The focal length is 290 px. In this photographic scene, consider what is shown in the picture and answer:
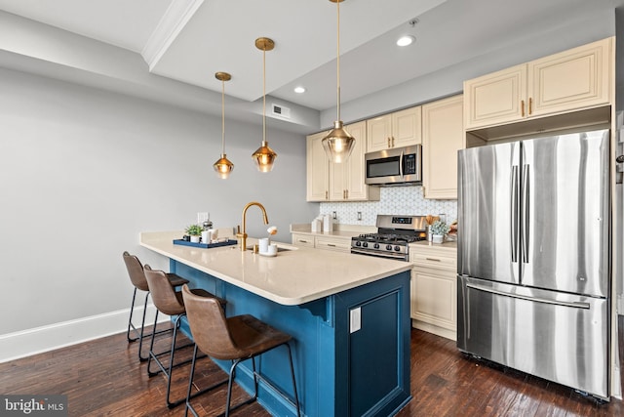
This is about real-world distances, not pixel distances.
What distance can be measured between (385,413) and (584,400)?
1.40 meters

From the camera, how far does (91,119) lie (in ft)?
9.53

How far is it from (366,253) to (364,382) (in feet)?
6.30

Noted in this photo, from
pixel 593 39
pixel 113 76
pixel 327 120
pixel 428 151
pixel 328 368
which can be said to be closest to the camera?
pixel 328 368

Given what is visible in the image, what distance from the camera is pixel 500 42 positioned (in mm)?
2541

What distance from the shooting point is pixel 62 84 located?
9.05ft

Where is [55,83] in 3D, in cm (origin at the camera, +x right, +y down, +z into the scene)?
(-238, -116, 272)

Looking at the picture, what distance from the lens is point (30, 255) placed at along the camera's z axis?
2.62 m

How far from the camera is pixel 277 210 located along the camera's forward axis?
14.8 feet

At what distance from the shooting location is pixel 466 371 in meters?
2.33

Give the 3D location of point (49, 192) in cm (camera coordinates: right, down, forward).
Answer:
(-241, -14, 270)

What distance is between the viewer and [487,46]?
2.61 m

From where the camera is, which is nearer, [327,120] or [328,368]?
[328,368]

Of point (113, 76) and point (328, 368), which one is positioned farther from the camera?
point (113, 76)

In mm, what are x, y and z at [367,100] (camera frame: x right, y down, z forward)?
(718, -1410, 3826)

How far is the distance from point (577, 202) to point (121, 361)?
369cm

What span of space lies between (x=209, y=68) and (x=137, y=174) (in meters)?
1.39

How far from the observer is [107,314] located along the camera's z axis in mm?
2998

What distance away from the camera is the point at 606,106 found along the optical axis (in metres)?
2.04

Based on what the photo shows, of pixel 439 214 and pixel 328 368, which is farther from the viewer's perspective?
pixel 439 214

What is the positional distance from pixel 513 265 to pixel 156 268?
3496 mm

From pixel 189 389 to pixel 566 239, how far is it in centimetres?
263

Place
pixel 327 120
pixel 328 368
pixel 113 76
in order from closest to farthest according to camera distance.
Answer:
pixel 328 368
pixel 113 76
pixel 327 120
